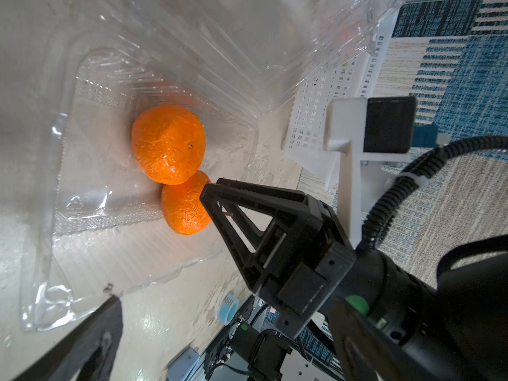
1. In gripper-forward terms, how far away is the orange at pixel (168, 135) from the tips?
3.0 in
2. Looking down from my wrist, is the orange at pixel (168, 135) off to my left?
yes
